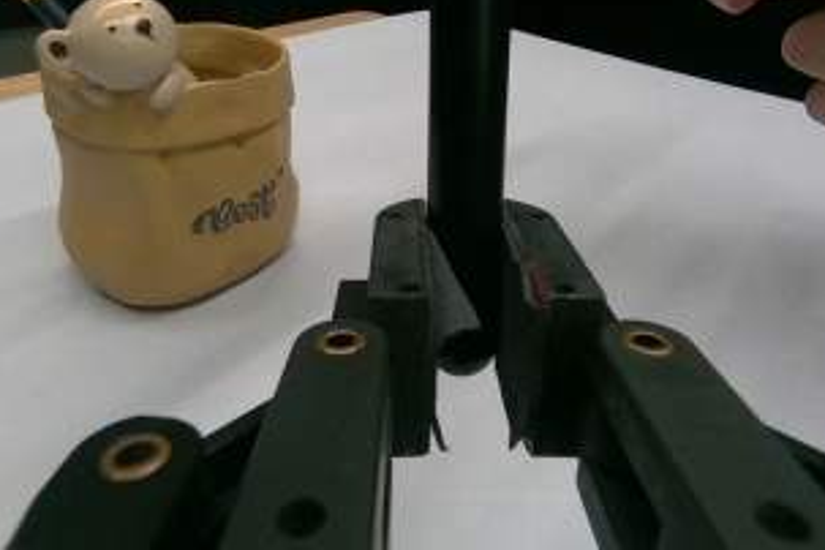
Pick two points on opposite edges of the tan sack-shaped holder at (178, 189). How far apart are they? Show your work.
Physical size ≈ 7.2 cm
Edge pixels: (64, 178), (289, 153)
Size in the image = sqrt((289 - 64)^2 + (178 - 153)^2) = 226 px
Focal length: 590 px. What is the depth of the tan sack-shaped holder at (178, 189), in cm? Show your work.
Depth = focal length * physical size / size in the image = 590 * 7.2 / 226 = 18.8 cm
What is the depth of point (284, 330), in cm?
19.9
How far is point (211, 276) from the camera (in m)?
0.202
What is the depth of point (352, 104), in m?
0.379
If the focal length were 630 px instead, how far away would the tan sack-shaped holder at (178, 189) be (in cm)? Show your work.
Depth = focal length * physical size / size in the image = 630 * 7.2 / 226 = 20.1 cm
